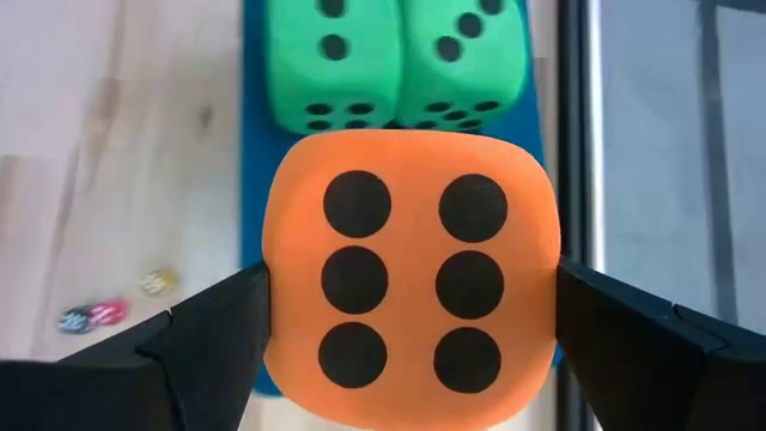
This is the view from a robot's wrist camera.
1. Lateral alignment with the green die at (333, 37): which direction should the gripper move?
left
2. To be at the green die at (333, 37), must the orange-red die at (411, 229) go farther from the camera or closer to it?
farther
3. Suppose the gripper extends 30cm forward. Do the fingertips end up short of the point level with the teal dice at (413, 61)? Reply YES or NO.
NO
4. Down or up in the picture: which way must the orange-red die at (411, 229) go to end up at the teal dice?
up
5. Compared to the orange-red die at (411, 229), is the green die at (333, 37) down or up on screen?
up
